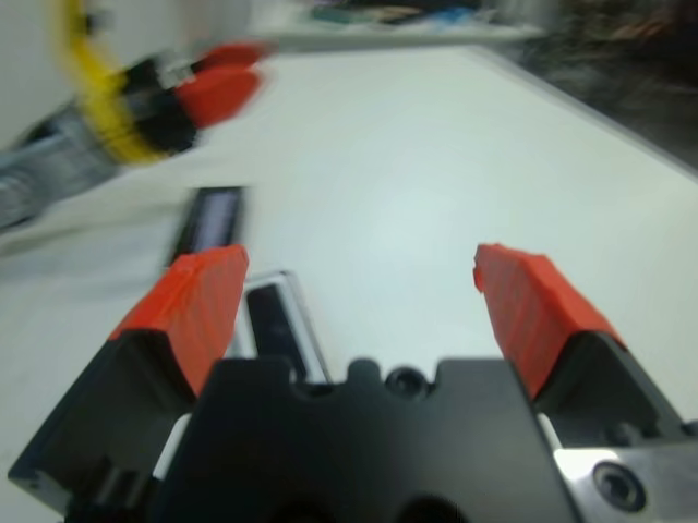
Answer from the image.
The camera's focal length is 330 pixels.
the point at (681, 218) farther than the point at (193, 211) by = 113 millimeters
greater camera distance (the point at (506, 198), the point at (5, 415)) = The point at (506, 198)
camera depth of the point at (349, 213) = 348 millimeters
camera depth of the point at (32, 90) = 420 millimeters
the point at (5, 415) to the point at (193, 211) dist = 184 millimeters
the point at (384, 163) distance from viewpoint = 425 millimeters
